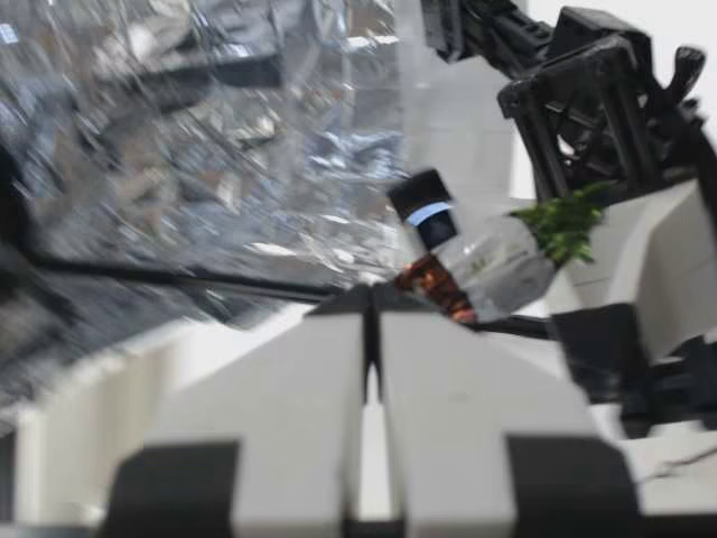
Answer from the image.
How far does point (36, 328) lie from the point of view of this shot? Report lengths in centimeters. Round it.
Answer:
104cm
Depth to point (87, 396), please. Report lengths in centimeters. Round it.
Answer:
106cm
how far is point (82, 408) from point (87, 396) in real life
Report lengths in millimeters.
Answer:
23mm
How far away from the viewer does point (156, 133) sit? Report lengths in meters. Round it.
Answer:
0.88m
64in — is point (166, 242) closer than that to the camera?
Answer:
yes
